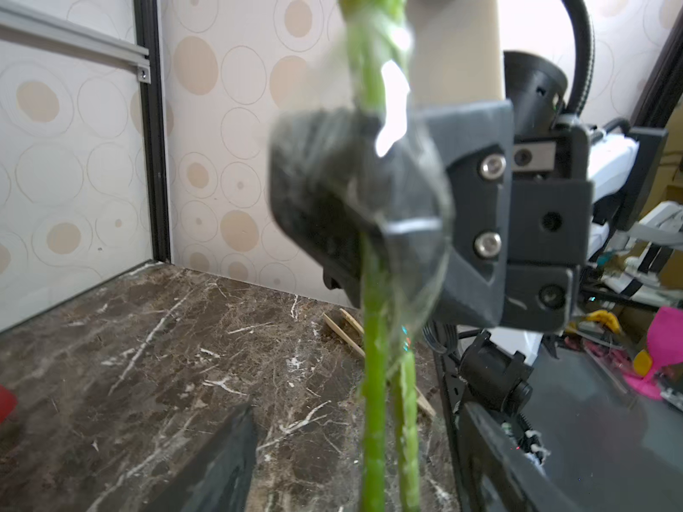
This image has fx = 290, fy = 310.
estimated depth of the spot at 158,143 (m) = 0.71
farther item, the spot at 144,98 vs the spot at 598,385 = spot at 144,98
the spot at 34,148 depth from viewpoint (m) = 0.51
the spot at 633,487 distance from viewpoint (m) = 0.39
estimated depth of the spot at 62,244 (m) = 0.58
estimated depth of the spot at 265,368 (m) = 0.49
